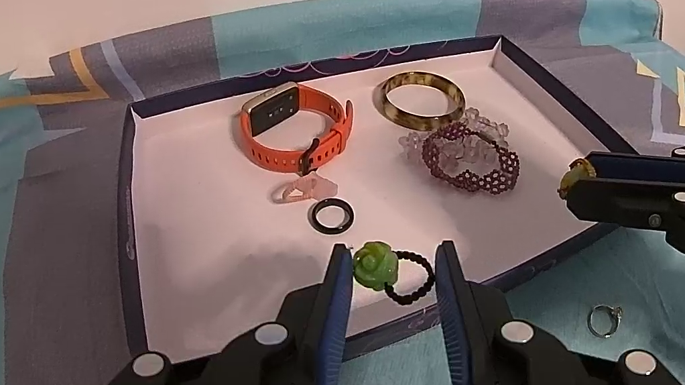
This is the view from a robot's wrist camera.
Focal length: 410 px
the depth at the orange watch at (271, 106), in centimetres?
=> approximately 25.4 centimetres
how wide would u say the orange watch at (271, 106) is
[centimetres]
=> approximately 6.9 centimetres
